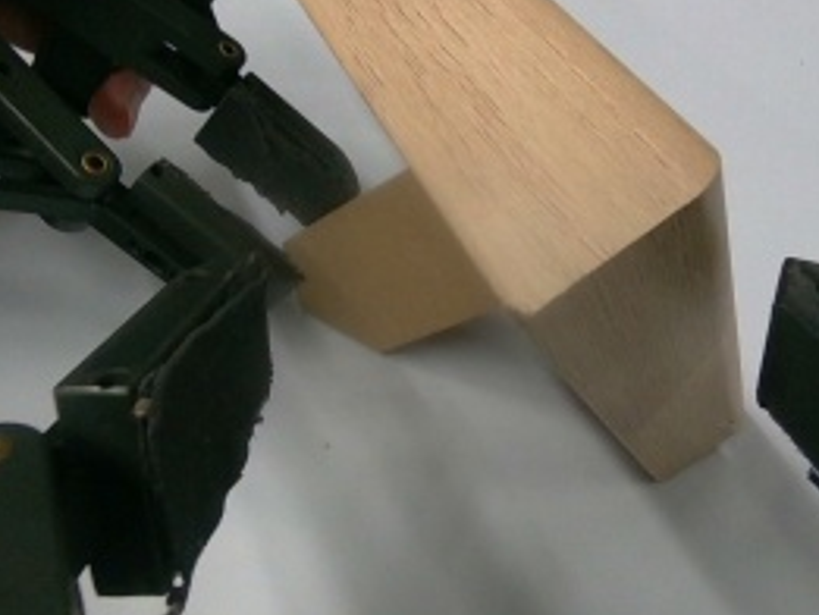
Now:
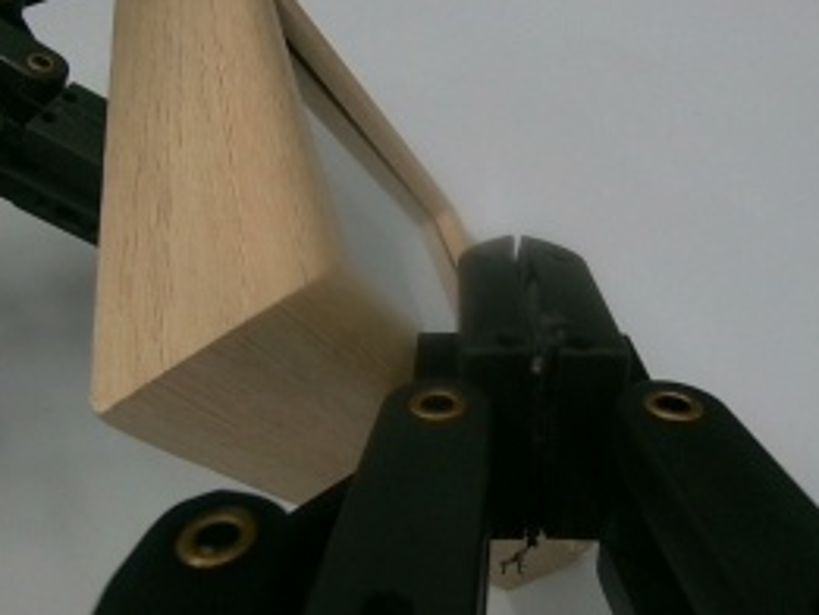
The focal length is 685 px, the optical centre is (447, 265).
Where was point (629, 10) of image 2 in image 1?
out of view
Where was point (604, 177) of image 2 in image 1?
[702, 119]
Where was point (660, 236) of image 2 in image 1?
[758, 185]
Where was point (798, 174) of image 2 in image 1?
out of view
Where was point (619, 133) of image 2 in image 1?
[720, 75]
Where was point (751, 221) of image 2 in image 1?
out of view
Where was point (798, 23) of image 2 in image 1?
out of view
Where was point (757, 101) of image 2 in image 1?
out of view
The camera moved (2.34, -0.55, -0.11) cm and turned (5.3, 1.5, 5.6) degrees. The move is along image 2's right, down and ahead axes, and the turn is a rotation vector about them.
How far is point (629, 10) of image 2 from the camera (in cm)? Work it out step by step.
Same point in image 1: out of view, so can't triangulate
Depth by eye ≈ 33.9 cm
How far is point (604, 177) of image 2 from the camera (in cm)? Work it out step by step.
Same point in image 1: (702, 119)
Lens distortion: small
Corrected for the turn = (702, 119) rotated by (-5.3, -1.5, -5.6) degrees = (666, 163)
Parallax in x = 666 - 604 = 62 px
Pixels from centre = 666 - 447 = 219 px
Depth = (focal length * move right - pixels from centre * move ahead) / parallax = (685 * 2.34 - 219 * (-0.11)) / 62 = (1602.9 - (-24.09)) / 62 = 1626.99 / 62 = 26.2 cm
